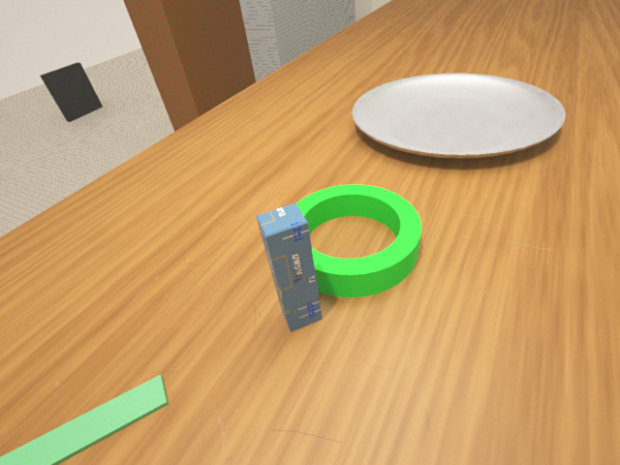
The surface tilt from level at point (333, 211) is 90 deg.
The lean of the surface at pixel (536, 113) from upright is 69 deg.
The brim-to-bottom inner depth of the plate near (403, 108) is 0.7 inches.
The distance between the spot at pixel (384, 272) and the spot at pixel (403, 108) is 12.4 inches.
